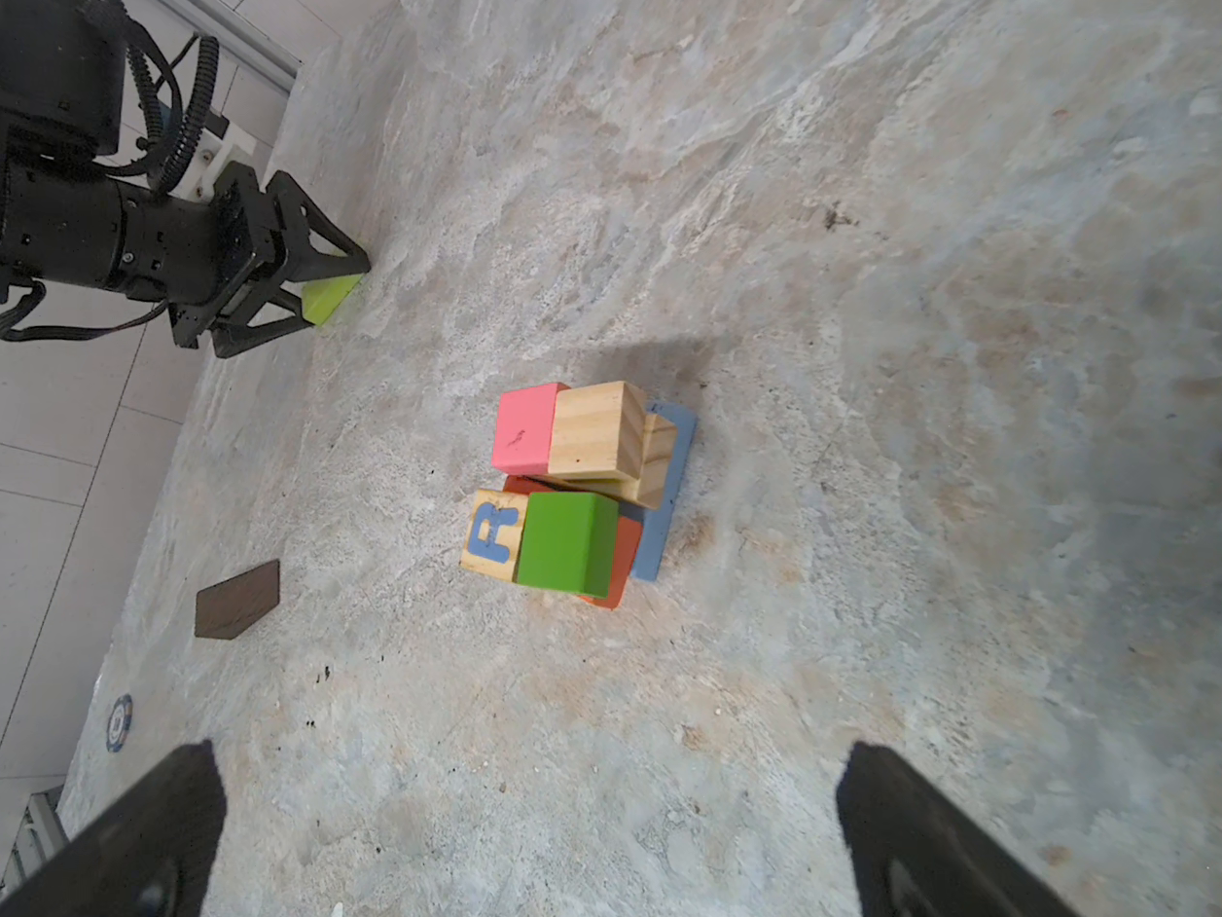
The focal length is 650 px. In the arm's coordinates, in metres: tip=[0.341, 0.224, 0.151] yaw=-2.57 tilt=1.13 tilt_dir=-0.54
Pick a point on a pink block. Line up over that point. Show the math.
Pink block: at (528, 428)
Going straight down, the gripper lands at: (849, 779)
Offset right in the image ~ -0.076 m
Offset up in the image ~ 0.109 m
Image right, in the arm's axes = (cos(yaw), sin(yaw)) = (cos(-2.57), sin(-2.57)) = (-0.841, -0.541)
Image up, in the arm's axes = (-sin(yaw), cos(yaw)) = (0.541, -0.841)
Move = offset right * image right + offset up * image up = -0.076 * (-0.841, -0.541) + 0.109 * (0.541, -0.841) = (0.123, -0.051) m
Target = tip + move = (0.341, 0.224) + (0.123, -0.051) = (0.464, 0.173) m
Distance to move = sqrt(0.123**2 + (-0.051)**2) = 0.133 m
Lined up already (within 0.02 m)? 0.133 >= 0.02, so no
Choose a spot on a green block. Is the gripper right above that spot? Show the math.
Green block: at (565, 540)
Going straight down, the gripper lands at: (849, 779)
Offset right in the image ~ -0.060 m
Offset up in the image ~ 0.066 m
Image right, in the arm's axes = (cos(yaw), sin(yaw)) = (cos(-2.57), sin(-2.57)) = (-0.841, -0.541)
Image up, in the arm's axes = (-sin(yaw), cos(yaw)) = (0.541, -0.841)
Move = offset right * image right + offset up * image up = -0.060 * (-0.841, -0.541) + 0.066 * (0.541, -0.841) = (0.086, -0.023) m
Target = tip + move = (0.341, 0.224) + (0.086, -0.023) = (0.427, 0.201) m
Distance to move = sqrt(0.086**2 + (-0.023)**2) = 0.089 m
Lined up (within 0.02 m)? 0.089 >= 0.02, so no
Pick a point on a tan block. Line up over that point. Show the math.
Tan block: at (599, 428)
Going straight down, the gripper lands at: (849, 779)
Offset right in the image ~ -0.044 m
Offset up in the image ~ 0.098 m
Image right, in the arm's axes = (cos(yaw), sin(yaw)) = (cos(-2.57), sin(-2.57)) = (-0.841, -0.541)
Image up, in the arm's axes = (-sin(yaw), cos(yaw)) = (0.541, -0.841)
Move = offset right * image right + offset up * image up = -0.044 * (-0.841, -0.541) + 0.098 * (0.541, -0.841) = (0.090, -0.059) m
Target = tip + move = (0.341, 0.224) + (0.090, -0.059) = (0.431, 0.165) m
Distance to move = sqrt(0.090**2 + (-0.059)**2) = 0.108 m
Lined up already (within 0.02 m)? 0.108 >= 0.02, so no
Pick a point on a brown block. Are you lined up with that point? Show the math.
Brown block: at (236, 599)
Going straight down, the gripper lands at: (849, 779)
Offset right in the image ~ -0.370 m
Offset up in the image ~ 0.101 m
Image right, in the arm's axes = (cos(yaw), sin(yaw)) = (cos(-2.57), sin(-2.57)) = (-0.841, -0.541)
Image up, in the arm's axes = (-sin(yaw), cos(yaw)) = (0.541, -0.841)
Move = offset right * image right + offset up * image up = -0.370 * (-0.841, -0.541) + 0.101 * (0.541, -0.841) = (0.366, 0.115) m
Target = tip + move = (0.341, 0.224) + (0.366, 0.115) = (0.707, 0.339) m
Distance to move = sqrt(0.366**2 + 0.115**2) = 0.384 m
Lined up (within 0.02 m)? 0.384 >= 0.02, so no
